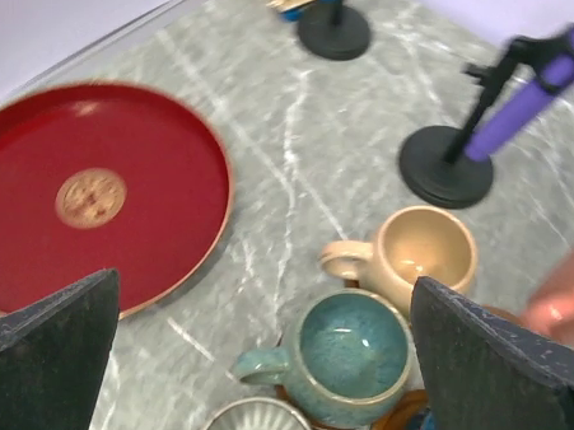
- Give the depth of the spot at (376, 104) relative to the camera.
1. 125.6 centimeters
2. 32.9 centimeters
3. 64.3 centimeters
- 3. 64.3 centimeters
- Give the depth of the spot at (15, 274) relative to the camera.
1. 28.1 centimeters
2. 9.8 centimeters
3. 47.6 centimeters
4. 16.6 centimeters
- 3. 47.6 centimeters
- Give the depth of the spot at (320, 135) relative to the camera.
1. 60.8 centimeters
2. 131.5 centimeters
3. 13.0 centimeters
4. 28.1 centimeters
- 1. 60.8 centimeters
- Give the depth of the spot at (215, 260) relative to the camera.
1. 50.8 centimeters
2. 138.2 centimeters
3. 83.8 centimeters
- 1. 50.8 centimeters
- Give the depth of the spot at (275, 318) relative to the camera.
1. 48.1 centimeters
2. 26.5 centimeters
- 1. 48.1 centimeters
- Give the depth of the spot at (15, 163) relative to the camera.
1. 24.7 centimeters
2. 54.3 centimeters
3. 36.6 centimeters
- 2. 54.3 centimeters
